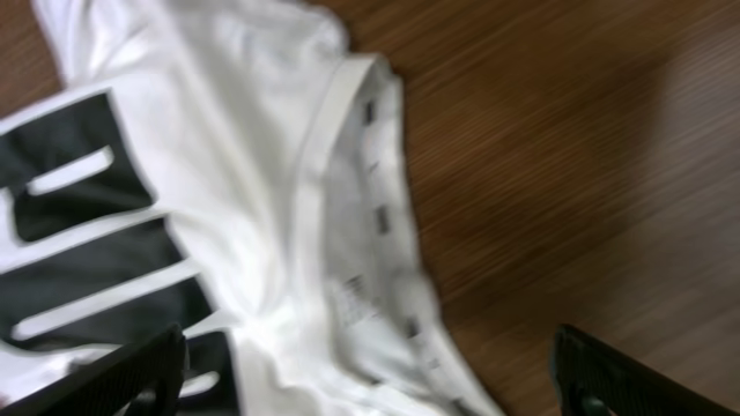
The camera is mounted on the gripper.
### Range to pixel (26, 276)? In meters, please.
0.200

### Work out how far pixel (445, 58) is from the camera's viewpoint. In meters, please.
0.200

### Compute the depth of pixel (295, 316) in camera coordinates. In meters, please.
0.185

### Distance of pixel (471, 87) from the lens? In meters, please.
0.200

### Please give distance of pixel (26, 276) from pixel (295, 316). In meters, please.
0.150

### what depth is pixel (198, 51) at
In meters, please.
0.194

### Depth estimate for pixel (119, 393), please. In meters, please.
0.071

### In this picture, how far from the camera is pixel (472, 356)? In meters, please.
0.202

